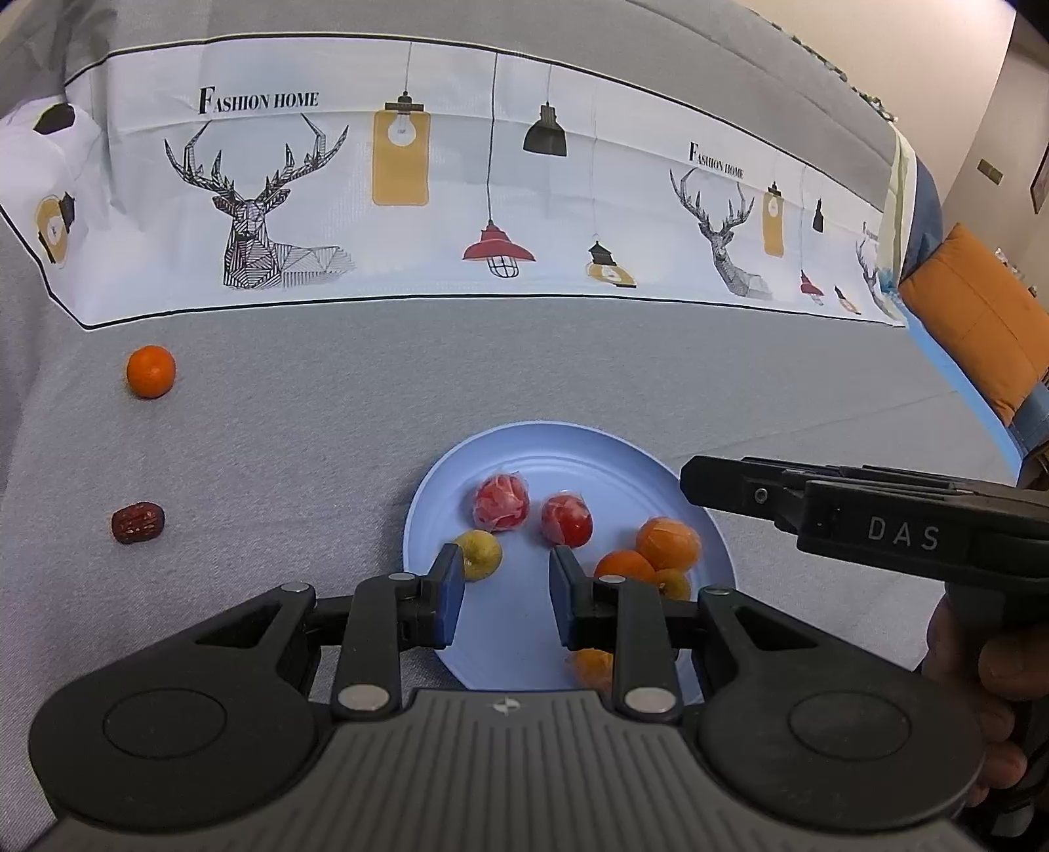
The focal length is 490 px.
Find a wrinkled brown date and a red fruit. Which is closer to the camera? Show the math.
Wrinkled brown date: pixel (139, 522), depth ≈ 20.0 cm
Red fruit: pixel (566, 516), depth ≈ 26.6 cm
Comparison: 20.0 < 26.6
Closer to the camera: wrinkled brown date
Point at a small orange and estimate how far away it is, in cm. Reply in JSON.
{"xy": [151, 365], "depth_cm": 25.6}
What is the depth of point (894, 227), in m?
0.89
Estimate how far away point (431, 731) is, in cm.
5.6
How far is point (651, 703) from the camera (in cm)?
5.9
